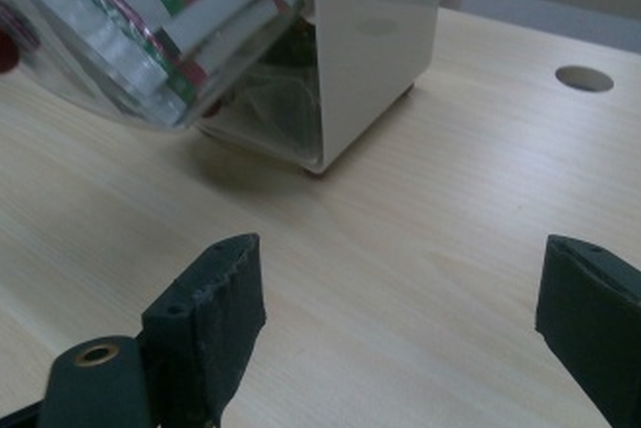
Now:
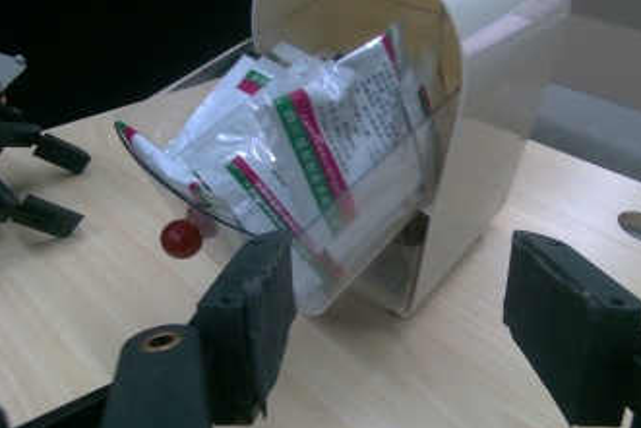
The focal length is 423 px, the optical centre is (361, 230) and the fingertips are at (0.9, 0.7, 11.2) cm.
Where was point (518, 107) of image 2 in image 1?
out of view
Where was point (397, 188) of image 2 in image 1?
out of view
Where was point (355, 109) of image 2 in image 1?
out of view
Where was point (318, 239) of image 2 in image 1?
[147, 13]
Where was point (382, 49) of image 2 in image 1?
out of view
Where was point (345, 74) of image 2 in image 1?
out of view
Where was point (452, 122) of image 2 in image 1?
out of view
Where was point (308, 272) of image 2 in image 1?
[144, 59]
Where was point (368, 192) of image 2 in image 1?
out of view
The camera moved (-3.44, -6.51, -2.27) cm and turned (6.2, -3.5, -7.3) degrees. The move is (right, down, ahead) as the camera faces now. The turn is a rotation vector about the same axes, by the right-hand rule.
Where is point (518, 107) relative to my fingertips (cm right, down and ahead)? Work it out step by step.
Match in image 1: out of view, so can't triangulate
Estimated depth ≈ 25.3 cm
Right of the camera = (x − centre x) × depth / focal length = (518 − 361) × 25.3 / 423 = 9.4 cm
Down from the camera = (y − centre y) × depth / focal length = (107 − 230) × 25.3 / 423 = -7.4 cm
Offset = (right, down, depth) − fingertips = (9.4, -7.4, 25.3) − (0.9, 0.7, 11.2) = (8.5, -8.1, 14.1) cm
Would closing now pinch that exact spot? no
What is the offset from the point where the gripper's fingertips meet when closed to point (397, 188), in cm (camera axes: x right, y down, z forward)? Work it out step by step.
Match in image 1: out of view, so can't triangulate
Estimated depth ≈ 19.1 cm
Right of the camera = (x − centre x) × depth / focal length = (397 − 361) × 19.1 / 423 = 1.6 cm
Down from the camera = (y − centre y) × depth / focal length = (188 − 230) × 19.1 / 423 = -1.9 cm
Offset = (right, down, depth) − fingertips = (1.6, -1.9, 19.1) − (0.9, 0.7, 11.2) = (0.7, -2.6, 7.9) cm
Would closing now pinch that exact spot? no
